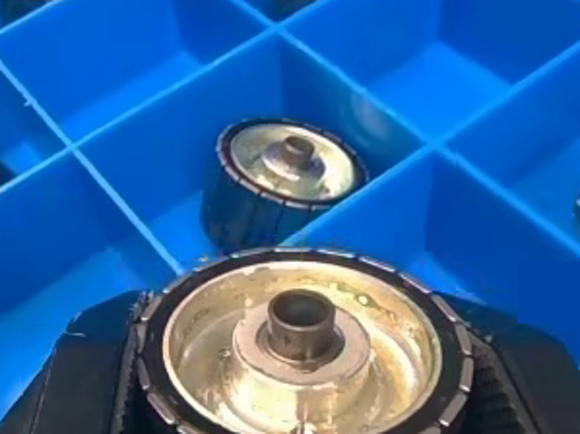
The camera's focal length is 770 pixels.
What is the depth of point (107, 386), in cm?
7.3
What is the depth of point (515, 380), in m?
0.072
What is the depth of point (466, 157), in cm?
15.5
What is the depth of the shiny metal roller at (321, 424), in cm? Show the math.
Physical size ≈ 2.9 cm
Edges: (148, 424), (456, 424)
Size in pixels = 456 − 148 = 308 px
Distance from the camera = focal length × physical size / size in pixels = 770 × 2.9 / 308 = 7.2 cm
